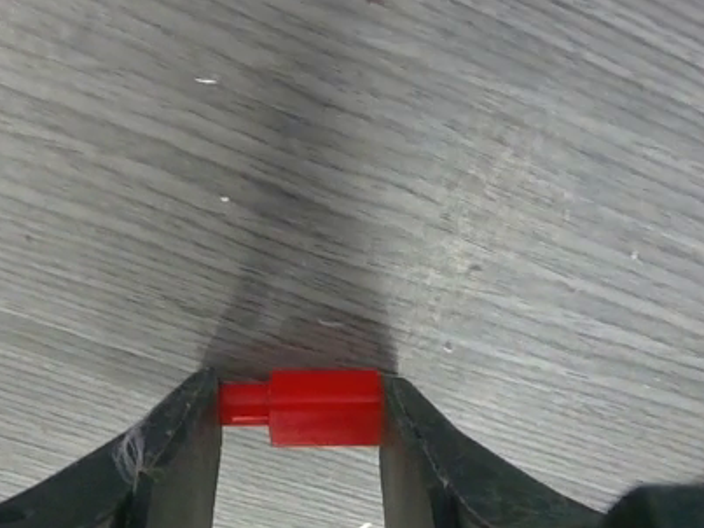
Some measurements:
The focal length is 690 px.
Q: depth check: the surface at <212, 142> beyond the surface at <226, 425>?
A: Nope
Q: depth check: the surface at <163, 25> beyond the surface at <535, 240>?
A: Nope
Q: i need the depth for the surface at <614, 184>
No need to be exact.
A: 14 cm
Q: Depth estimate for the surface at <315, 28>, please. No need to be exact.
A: 12 cm
